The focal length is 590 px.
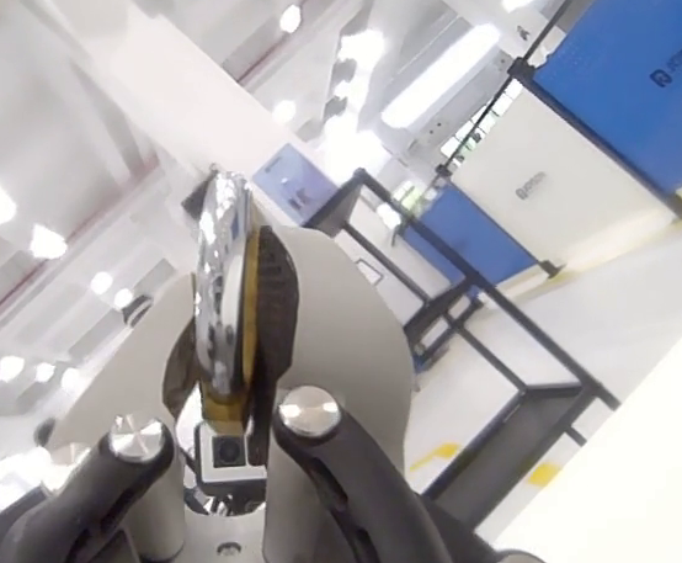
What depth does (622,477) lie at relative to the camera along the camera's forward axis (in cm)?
53.8

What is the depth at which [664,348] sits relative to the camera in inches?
94.63

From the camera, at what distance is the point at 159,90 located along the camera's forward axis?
104.85 inches

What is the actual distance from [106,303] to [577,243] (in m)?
3.913

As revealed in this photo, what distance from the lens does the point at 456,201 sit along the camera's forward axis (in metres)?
4.822

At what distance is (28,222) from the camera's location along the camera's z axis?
3905 millimetres

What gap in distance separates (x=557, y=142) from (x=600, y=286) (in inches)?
35.01

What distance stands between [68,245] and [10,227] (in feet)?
2.247

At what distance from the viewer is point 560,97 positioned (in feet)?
11.069

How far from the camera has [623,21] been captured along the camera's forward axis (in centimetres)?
270.9

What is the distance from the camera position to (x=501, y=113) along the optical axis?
386.3cm

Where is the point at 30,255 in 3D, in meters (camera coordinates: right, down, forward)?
(-2.353, -0.209, 4.235)

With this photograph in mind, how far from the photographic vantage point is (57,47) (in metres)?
2.919

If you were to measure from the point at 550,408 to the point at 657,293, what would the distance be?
182.0 centimetres

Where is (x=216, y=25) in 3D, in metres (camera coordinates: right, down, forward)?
(-0.798, -1.678, 3.769)

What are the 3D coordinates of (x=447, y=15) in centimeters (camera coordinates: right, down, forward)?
(89.2, -223.1, 509.4)
